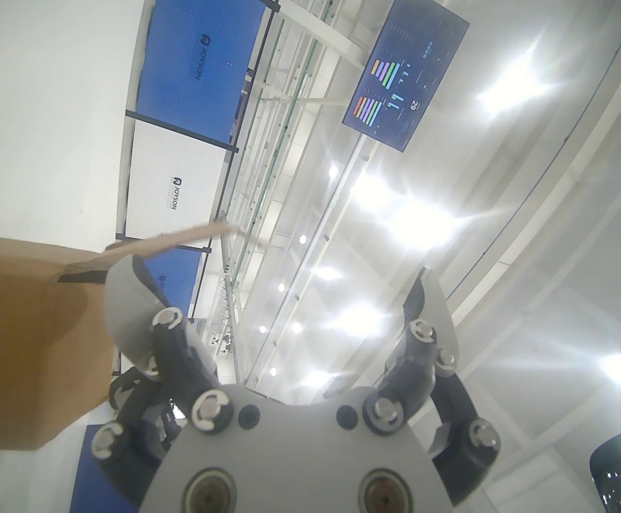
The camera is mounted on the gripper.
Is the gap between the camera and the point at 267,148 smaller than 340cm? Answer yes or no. No.
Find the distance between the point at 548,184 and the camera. 320cm.
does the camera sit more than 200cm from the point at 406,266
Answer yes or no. Yes.
